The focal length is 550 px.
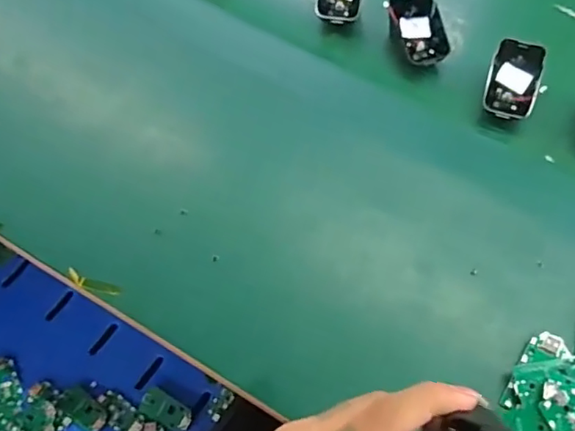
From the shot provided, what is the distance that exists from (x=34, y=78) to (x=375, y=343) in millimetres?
397

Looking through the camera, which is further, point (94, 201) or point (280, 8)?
point (280, 8)

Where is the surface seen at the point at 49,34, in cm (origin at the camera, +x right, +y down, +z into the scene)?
(-22.3, -16.8, 56.7)

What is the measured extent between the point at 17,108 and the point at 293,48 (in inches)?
10.15

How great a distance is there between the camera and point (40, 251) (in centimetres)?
47.1

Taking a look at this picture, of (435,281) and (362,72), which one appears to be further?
(362,72)

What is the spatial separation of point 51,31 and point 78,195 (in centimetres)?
18.7

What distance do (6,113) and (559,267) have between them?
499 mm

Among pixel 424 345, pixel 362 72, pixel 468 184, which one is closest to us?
pixel 424 345

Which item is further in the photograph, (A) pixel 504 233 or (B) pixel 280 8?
(B) pixel 280 8

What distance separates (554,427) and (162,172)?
0.37 m

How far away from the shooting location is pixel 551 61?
531 millimetres

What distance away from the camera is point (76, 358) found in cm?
65.6

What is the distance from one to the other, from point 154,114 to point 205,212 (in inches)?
4.20

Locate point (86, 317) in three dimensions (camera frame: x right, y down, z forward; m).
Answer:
(-0.239, 0.127, 0.675)

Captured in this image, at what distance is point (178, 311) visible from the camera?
440mm

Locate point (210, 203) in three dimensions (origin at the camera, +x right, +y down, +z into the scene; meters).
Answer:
(-0.063, -0.007, 0.476)

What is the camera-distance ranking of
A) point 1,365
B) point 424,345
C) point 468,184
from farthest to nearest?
1. point 1,365
2. point 468,184
3. point 424,345

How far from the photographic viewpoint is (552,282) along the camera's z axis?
422mm

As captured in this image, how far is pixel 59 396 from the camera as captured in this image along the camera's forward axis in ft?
2.08

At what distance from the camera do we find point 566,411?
357 millimetres

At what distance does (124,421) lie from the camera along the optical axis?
61.4 cm

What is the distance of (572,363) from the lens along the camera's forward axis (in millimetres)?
381
